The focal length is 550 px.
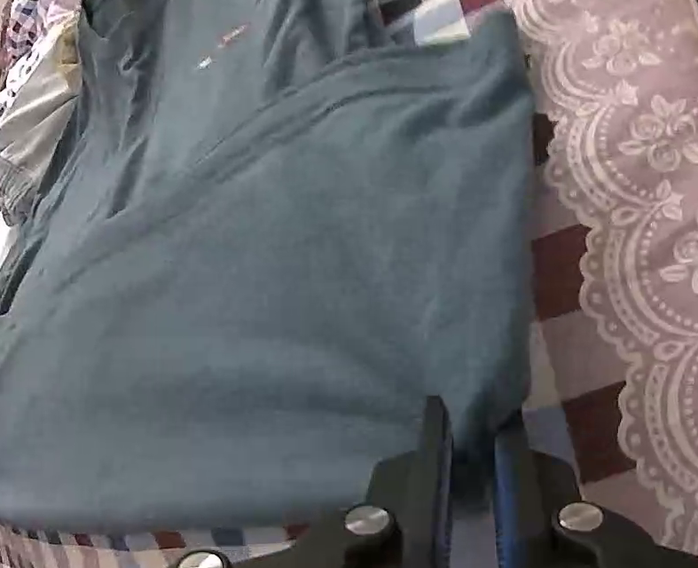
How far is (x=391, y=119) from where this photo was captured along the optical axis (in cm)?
20.1

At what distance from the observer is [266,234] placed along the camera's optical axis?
0.221 metres

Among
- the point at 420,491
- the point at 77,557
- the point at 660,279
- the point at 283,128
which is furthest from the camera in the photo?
the point at 77,557

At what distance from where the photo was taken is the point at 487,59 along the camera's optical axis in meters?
0.189

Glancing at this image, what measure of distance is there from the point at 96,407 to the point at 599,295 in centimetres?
25.1

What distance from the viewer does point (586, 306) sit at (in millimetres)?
140

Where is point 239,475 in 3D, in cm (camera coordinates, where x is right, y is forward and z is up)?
(-4.2, 18.8, -6.8)

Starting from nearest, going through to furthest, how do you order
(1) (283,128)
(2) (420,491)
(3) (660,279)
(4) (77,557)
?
(2) (420,491), (3) (660,279), (1) (283,128), (4) (77,557)

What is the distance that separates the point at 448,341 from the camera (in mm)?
152

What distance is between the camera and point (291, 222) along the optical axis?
21.4cm

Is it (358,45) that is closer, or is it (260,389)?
(260,389)

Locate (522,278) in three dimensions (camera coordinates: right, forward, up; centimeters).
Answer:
(4.7, 14.3, 0.1)

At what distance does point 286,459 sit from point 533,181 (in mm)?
120

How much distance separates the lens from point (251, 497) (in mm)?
180

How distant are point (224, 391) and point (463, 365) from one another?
0.103 meters

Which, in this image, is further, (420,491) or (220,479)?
(220,479)

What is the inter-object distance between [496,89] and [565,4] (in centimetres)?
5.1

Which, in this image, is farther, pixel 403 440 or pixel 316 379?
pixel 316 379

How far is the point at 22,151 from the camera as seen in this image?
2.108 feet

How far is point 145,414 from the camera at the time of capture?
0.774ft

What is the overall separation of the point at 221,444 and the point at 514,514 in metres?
0.142

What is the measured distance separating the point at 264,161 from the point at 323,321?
92mm

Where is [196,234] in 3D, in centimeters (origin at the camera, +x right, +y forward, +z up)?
(-7.4, 25.6, 2.3)
